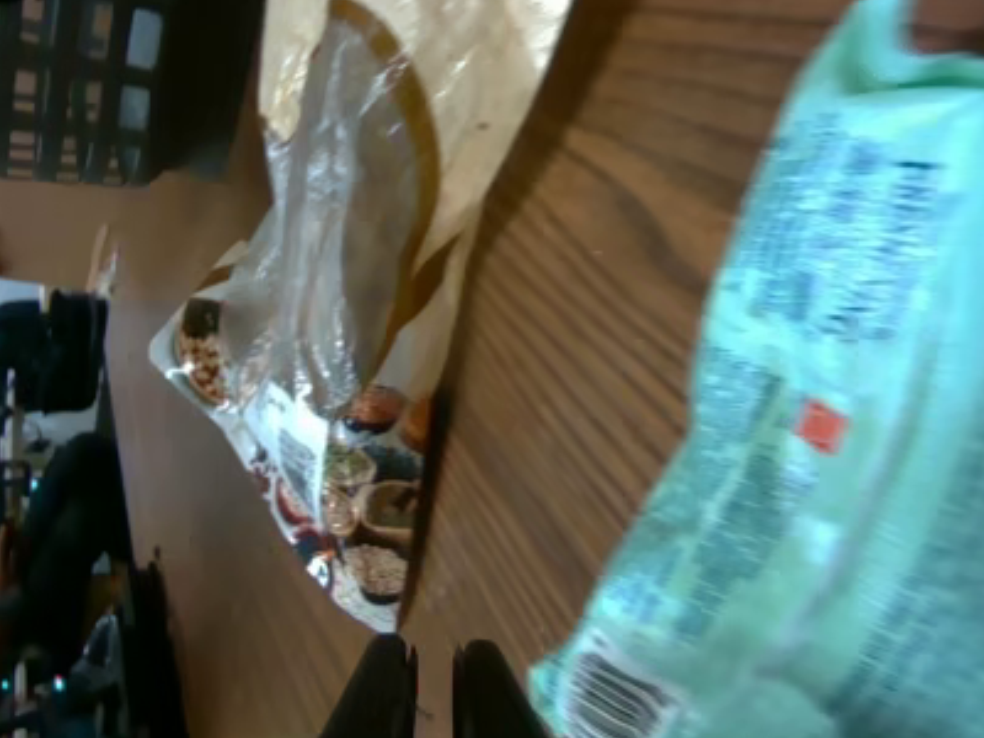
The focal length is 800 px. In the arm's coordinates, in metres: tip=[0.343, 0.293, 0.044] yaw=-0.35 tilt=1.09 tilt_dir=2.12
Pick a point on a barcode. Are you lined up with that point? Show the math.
Barcode: at (621, 709)
Where the gripper would land if lowered straight down: (632, 655)
Gap right in the picture ≈ -0.005 m
Gap up in the picture ≈ -0.008 m
Picture right, in the arm's axes = (cos(yaw), sin(yaw)) = (cos(-0.35), sin(-0.35)) = (0.939, -0.343)
Picture up, in the arm's axes = (-sin(yaw), cos(yaw)) = (0.343, 0.939)
Move = gap right × picture right + gap up × picture up = -0.005 × (0.939, -0.343) + (-0.008) × (0.343, 0.939) = (-0.007, -0.006) m
Goal = tip + move = (0.343, 0.293) + (-0.007, -0.006) = (0.336, 0.287) m
Distance to move = √((-0.007)² + (-0.006)²) = 0.009 m
Lined up (within 0.02 m)? 0.009 < 0.02, so yes
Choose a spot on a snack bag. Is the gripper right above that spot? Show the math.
Snack bag: at (916, 633)
Where the gripper would land if lowered straight down: (632, 655)
Gap right in the picture ≈ 0.039 m
Gap up in the picture ≈ 0.008 m
Picture right, in the arm's axes = (cos(yaw), sin(yaw)) = (cos(-0.35), sin(-0.35)) = (0.939, -0.343)
Picture up, in the arm's axes = (-sin(yaw), cos(yaw)) = (0.343, 0.939)
Move = gap right × picture right + gap up × picture up = 0.039 × (0.939, -0.343) + 0.008 × (0.343, 0.939) = (0.039, -0.006) m
Goal = tip + move = (0.343, 0.293) + (0.039, -0.006) = (0.382, 0.287) m
Distance to move = √(0.039² + (-0.006)²) = 0.039 m
Lined up (within 0.02 m)? 0.039 ≥ 0.02, so no
